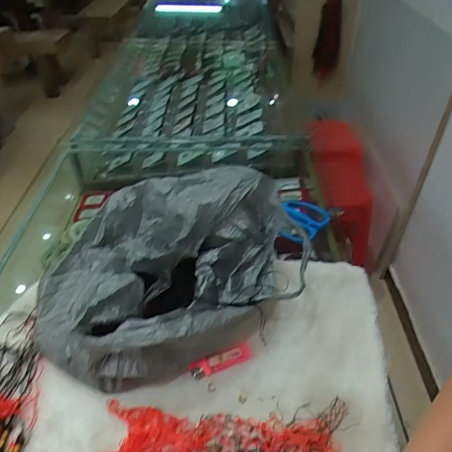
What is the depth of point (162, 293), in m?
0.425
